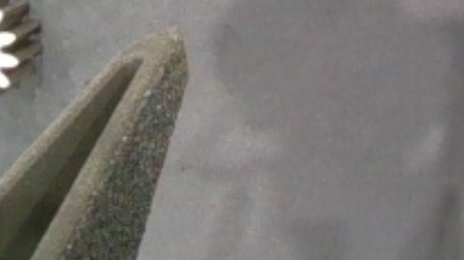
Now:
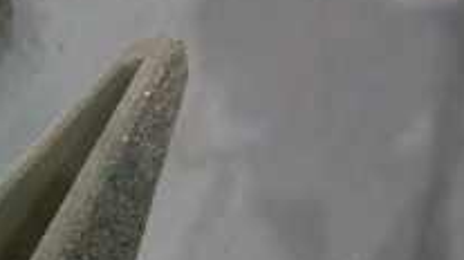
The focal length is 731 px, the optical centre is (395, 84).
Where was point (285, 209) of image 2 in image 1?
[303, 232]
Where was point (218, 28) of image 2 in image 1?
[236, 60]
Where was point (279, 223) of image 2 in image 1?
[297, 245]
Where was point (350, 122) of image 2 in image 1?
[364, 147]
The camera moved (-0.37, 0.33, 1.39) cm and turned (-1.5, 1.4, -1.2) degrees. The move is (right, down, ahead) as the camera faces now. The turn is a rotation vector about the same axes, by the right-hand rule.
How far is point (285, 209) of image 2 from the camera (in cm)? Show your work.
Same point in image 1: (303, 232)
Lens distortion: small
With the camera's turn undone = (303, 232) rotated by (1.5, -1.4, 1.2) degrees = (282, 211)
Disparity in x = 282 - 285 = -3 px, too small to triangulate
Estimated depth: about 34.4 cm
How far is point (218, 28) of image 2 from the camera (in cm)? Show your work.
Same point in image 1: (236, 60)
Lens distortion: small
With the camera's turn undone = (236, 60) rotated by (1.5, -1.4, 1.2) degrees = (218, 37)
Disparity in y = 37 - 28 = 9 px, too small to triangulate
Estimated depth: about 31.3 cm
